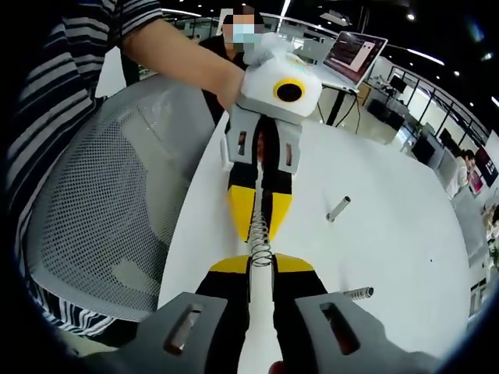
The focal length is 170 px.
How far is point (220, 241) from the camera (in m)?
0.213
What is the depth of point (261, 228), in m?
0.139
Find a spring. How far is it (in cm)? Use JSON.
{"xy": [259, 231], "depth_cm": 13.7}
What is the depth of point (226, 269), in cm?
8.7
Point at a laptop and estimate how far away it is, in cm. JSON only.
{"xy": [347, 64], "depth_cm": 42.4}
